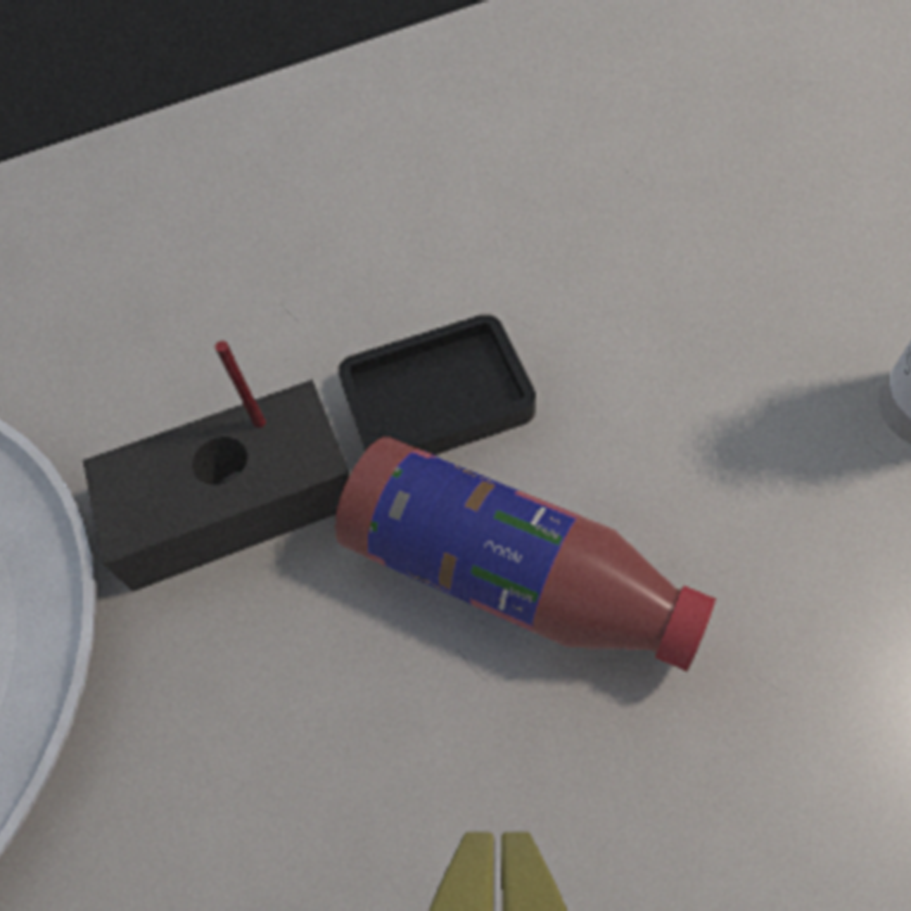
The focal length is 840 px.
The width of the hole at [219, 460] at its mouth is 2.4 centimetres.
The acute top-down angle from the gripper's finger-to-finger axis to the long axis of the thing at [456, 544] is 26 deg.
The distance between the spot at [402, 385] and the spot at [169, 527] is 12.5 centimetres.
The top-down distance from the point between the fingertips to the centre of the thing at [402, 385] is 22.5 centimetres.
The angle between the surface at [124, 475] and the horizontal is 0 deg.
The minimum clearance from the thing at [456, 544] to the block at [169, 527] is 1.0 centimetres.
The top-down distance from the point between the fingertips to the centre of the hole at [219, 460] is 21.1 centimetres.
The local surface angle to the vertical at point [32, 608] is 78 deg.
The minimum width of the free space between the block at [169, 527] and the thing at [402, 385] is 1.1 centimetres.
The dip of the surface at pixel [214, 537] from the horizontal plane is 89 deg.
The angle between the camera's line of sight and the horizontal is 59 deg.
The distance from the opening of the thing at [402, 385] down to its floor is 0.8 centimetres.
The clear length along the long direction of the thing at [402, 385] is 7.2 centimetres.
